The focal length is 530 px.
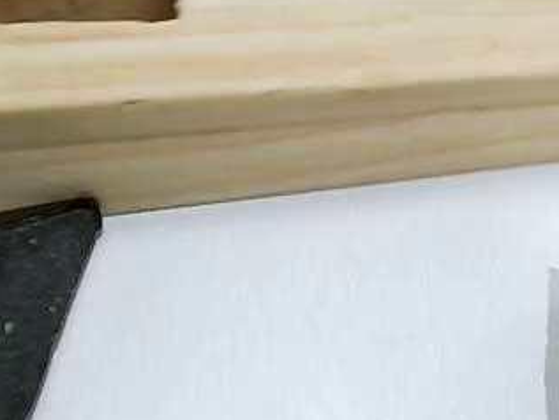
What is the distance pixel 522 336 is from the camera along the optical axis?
93 millimetres

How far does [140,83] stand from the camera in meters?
0.09

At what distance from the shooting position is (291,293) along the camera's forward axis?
9.8 cm

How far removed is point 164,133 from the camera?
3.62 inches

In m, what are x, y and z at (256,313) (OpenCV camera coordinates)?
(-0.004, 0.018, 0.096)

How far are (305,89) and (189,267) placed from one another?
0.125 feet

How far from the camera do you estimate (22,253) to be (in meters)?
0.08

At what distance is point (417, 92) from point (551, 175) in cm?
4.4

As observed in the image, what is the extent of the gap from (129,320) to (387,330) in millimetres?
44

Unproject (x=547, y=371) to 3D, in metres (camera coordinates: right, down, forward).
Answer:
(0.047, 0.029, 0.090)

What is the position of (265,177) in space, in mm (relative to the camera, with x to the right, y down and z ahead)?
(-3, -6, 105)

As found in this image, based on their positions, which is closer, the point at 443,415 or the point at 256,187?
the point at 443,415

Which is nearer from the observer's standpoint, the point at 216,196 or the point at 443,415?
the point at 443,415

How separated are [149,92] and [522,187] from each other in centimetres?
7.8

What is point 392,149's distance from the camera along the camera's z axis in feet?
0.34

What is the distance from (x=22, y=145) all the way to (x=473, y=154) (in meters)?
0.08

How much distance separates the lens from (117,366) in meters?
0.09

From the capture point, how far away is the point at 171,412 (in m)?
0.09

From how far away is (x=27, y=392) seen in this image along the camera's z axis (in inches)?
3.47

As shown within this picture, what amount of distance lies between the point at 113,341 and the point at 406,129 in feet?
0.21
